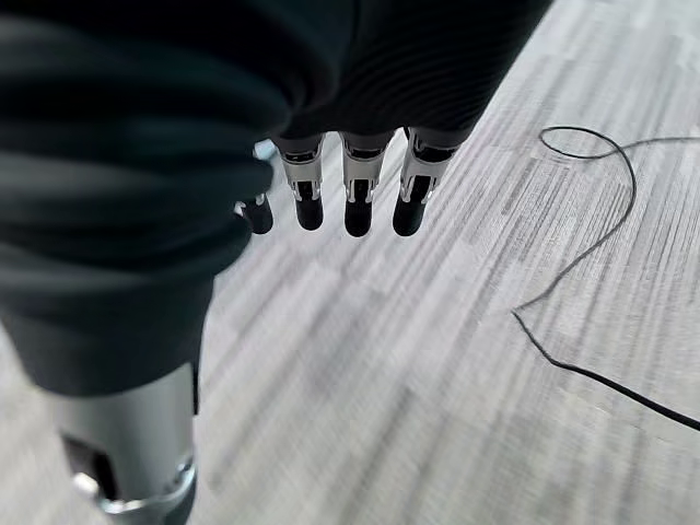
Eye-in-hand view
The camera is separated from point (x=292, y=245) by 29.9 in.
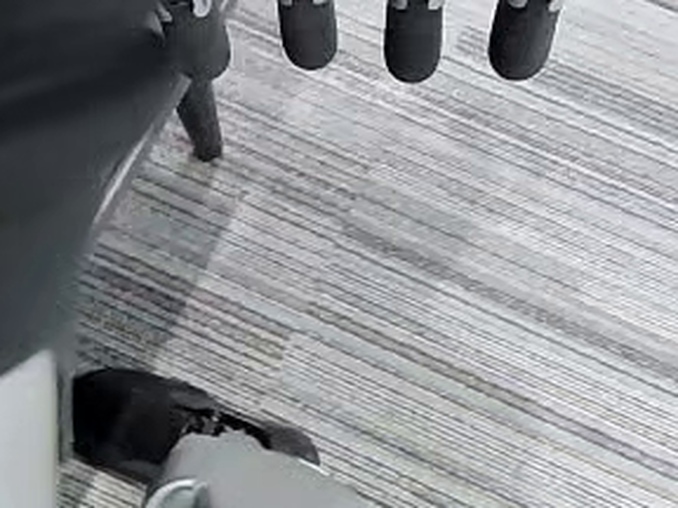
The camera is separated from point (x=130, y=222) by 23.2 in.
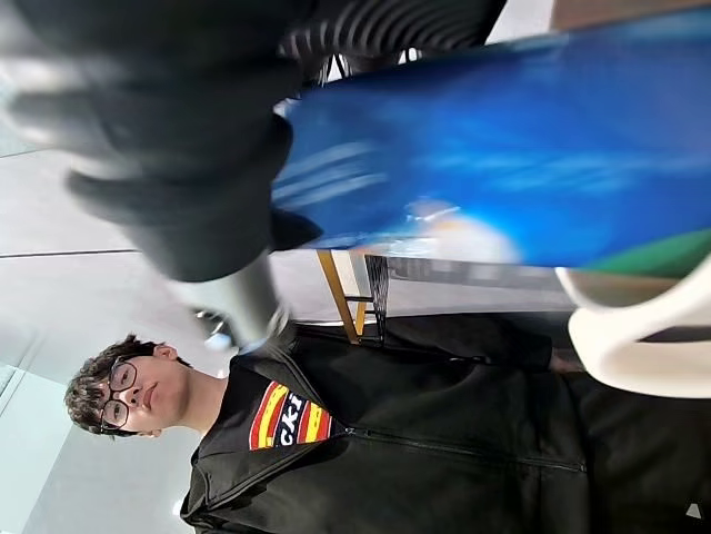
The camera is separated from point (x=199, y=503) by 20.5 in.
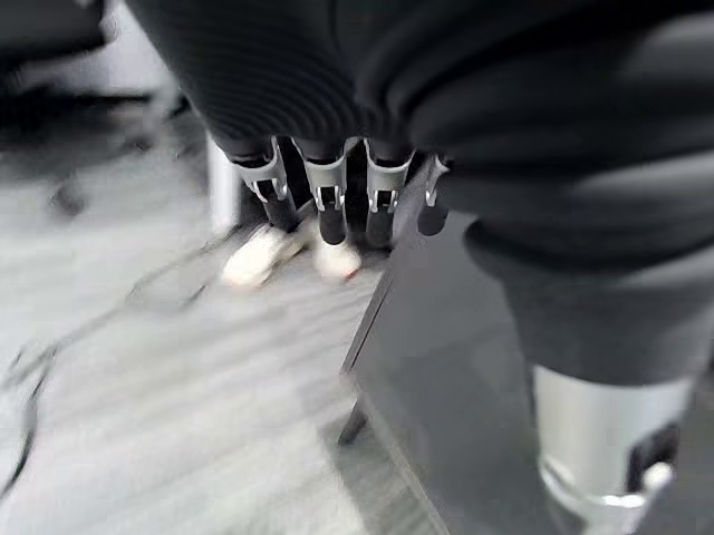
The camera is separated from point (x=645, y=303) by 2.4 in.
